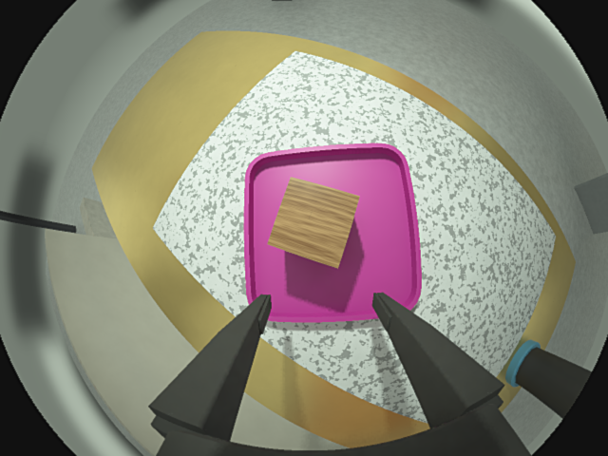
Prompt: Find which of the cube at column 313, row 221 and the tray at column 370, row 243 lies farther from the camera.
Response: the tray

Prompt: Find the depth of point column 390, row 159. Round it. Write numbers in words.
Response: twenty-two centimetres

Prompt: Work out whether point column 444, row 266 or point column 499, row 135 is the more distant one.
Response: point column 499, row 135

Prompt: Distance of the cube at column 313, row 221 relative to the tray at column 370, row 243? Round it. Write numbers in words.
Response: eight centimetres

